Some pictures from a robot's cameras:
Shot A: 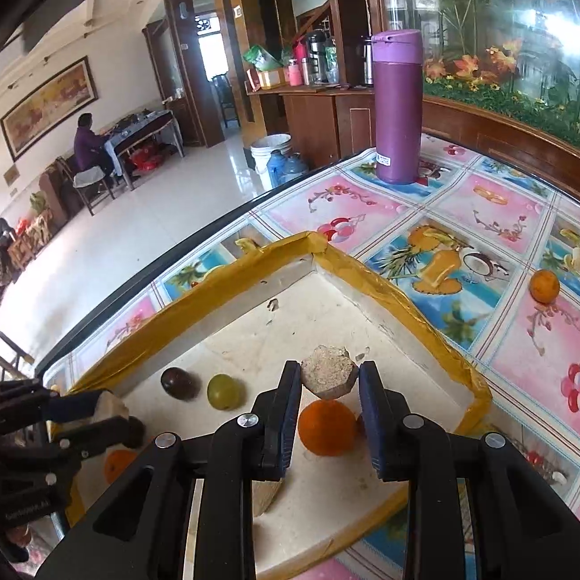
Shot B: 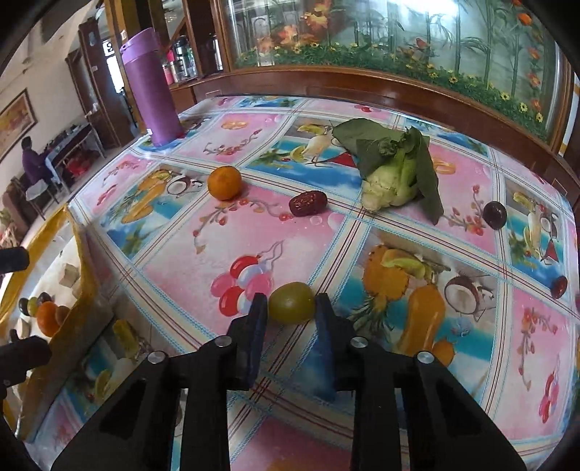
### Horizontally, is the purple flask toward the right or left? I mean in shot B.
left

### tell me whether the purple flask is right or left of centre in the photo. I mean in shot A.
right

